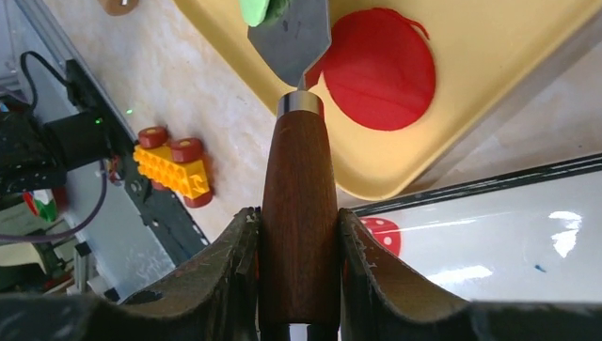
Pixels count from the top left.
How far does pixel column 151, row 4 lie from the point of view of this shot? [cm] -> approximately 33.9 cm
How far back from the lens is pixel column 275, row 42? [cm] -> approximately 20.7 cm
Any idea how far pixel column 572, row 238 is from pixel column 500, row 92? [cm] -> approximately 7.1 cm
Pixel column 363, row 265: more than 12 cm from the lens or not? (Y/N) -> N
